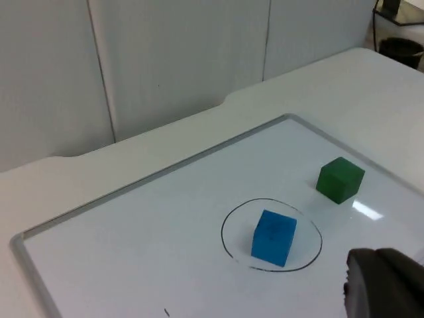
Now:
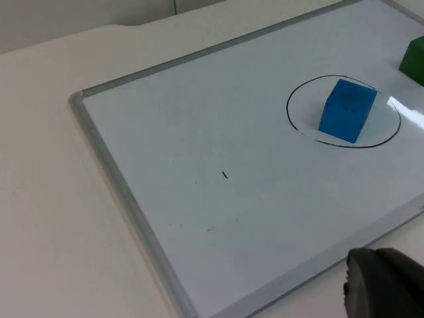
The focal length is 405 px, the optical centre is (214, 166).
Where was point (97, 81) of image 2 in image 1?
[39, 219]
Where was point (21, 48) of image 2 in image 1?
out of view
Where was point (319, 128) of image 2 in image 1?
[252, 254]
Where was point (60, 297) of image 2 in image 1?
out of view
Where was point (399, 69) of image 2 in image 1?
[316, 188]
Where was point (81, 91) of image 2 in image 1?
[22, 233]
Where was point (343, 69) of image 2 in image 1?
[268, 191]
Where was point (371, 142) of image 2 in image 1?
[298, 264]
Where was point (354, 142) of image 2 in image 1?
[283, 265]
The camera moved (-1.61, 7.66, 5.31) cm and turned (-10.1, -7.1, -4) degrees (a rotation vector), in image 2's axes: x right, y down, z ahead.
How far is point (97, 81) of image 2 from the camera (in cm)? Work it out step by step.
Match in image 1: (39, 219)
Lens distortion: small
Corrected for the turn = (39, 219) rotated by (10.1, 7.1, 4) degrees = (96, 136)
Shift in y = 136 - 81 = 55 px
Pixels from centre = 136 - 166 = -30 px
Depth = (focal length * move down - pixels from centre * move ahead) / shift = (405 * 7.66 - (-30) * 5.31) / 55 = (3102.3 - (-159.3)) / 55 = 3261.6 / 55 = 59.3 cm
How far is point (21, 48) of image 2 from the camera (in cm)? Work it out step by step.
Match in image 1: out of view, so can't triangulate
Estimated depth ≈ 66.4 cm
